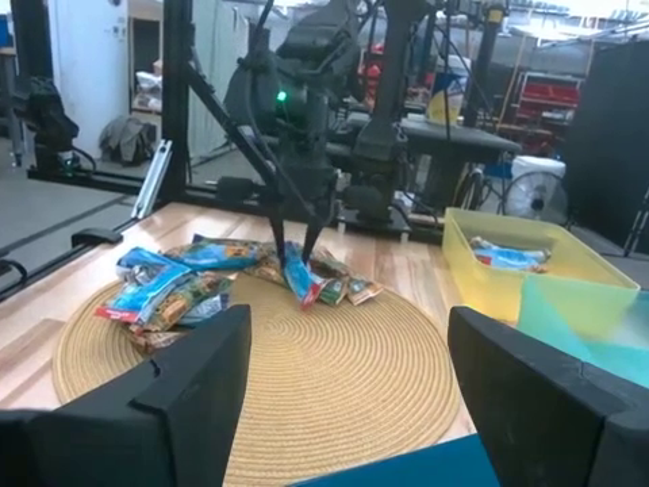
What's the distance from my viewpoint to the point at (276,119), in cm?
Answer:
44.8
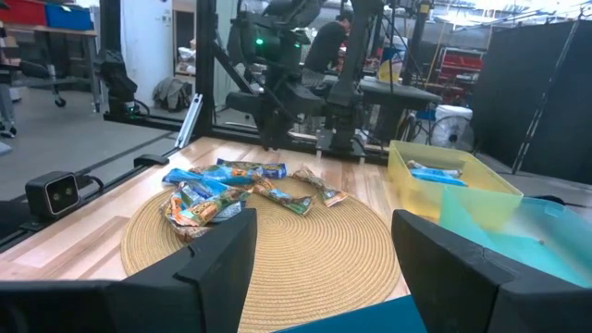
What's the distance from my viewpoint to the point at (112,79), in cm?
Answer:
64.2
